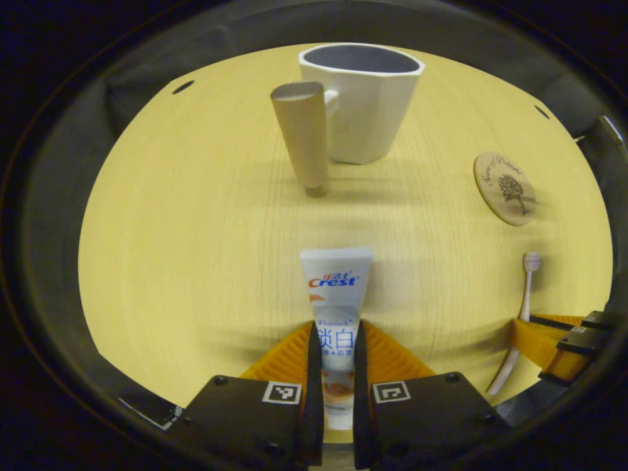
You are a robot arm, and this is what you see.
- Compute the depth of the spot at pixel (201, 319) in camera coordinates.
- approx. 15.4 cm
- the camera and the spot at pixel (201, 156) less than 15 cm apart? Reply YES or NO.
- NO
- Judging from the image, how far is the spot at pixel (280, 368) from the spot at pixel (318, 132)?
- approx. 13.3 cm
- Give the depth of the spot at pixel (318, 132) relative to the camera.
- approx. 9.0 cm
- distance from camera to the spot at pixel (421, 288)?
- approx. 14.2 cm
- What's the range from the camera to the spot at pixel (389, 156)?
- approx. 17.5 cm
